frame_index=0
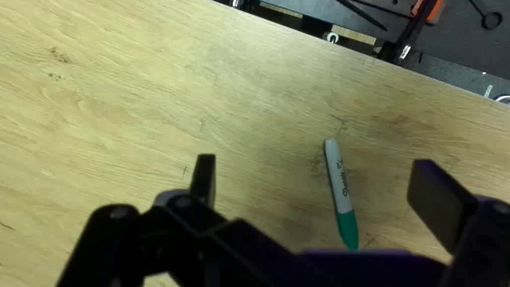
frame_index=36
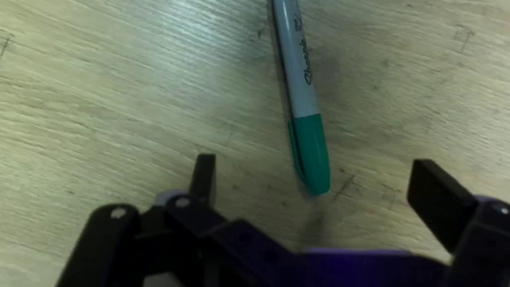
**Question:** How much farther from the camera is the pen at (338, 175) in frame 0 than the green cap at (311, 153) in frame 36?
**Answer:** 17.4cm

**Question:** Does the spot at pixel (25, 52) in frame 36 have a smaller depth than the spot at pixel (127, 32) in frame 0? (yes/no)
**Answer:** Yes

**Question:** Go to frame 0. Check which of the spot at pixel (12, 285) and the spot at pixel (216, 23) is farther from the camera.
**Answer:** The spot at pixel (12, 285)

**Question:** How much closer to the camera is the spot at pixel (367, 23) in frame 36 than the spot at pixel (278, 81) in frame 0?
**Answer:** 15.3cm

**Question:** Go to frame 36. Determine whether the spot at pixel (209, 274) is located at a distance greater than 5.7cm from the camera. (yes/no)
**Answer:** Yes

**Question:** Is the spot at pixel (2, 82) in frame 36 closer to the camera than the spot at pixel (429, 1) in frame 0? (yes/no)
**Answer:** Yes

